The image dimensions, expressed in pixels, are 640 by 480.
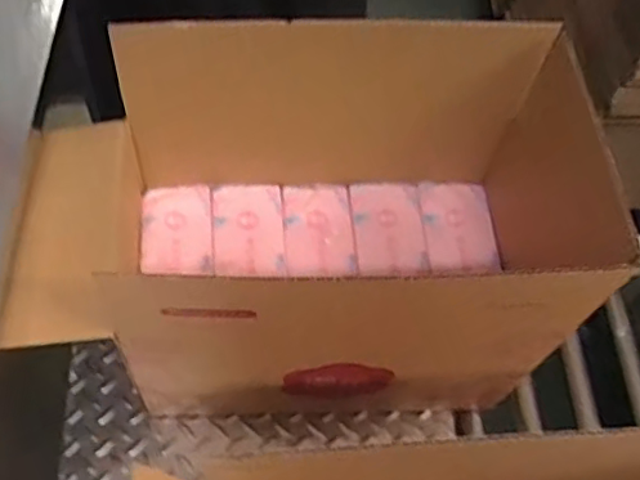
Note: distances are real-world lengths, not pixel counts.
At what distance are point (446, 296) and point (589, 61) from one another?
82.2cm

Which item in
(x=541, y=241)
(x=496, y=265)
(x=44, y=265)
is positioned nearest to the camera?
(x=44, y=265)

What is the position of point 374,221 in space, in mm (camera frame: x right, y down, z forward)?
(64, -21, 886)

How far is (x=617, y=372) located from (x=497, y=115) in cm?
39.5

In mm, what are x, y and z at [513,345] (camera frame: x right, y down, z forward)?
(192, 106, 734)

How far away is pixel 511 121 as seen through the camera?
0.813m

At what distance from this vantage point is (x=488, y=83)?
80.2 cm

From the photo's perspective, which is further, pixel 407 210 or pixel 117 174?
pixel 407 210

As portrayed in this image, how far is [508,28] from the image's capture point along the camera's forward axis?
0.739 metres

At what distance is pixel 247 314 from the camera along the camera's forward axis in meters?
0.613

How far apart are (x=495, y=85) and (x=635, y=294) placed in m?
0.415

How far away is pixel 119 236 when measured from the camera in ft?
2.446

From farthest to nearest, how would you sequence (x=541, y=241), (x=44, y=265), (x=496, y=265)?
(x=496, y=265) → (x=541, y=241) → (x=44, y=265)

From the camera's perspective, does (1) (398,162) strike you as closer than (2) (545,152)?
No

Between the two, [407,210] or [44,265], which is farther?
[407,210]

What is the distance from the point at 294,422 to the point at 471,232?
322 mm

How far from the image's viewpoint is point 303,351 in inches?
26.69

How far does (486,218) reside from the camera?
895mm

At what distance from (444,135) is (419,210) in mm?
93

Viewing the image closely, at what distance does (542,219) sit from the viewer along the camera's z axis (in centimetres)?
76.9

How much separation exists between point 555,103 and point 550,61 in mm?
43

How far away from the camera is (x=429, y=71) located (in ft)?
2.686

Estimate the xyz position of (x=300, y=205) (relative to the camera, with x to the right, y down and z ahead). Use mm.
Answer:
(-25, -42, 885)
